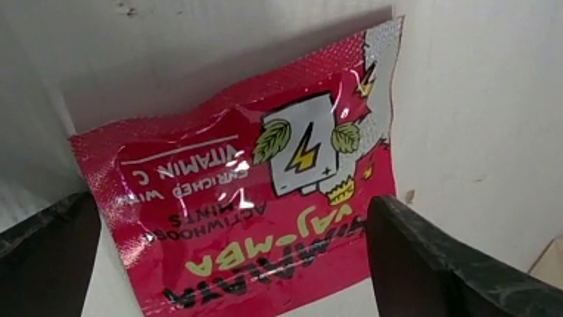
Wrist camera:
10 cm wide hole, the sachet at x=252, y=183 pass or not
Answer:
Yes
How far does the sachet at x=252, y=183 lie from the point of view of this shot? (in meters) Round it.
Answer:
0.16 m
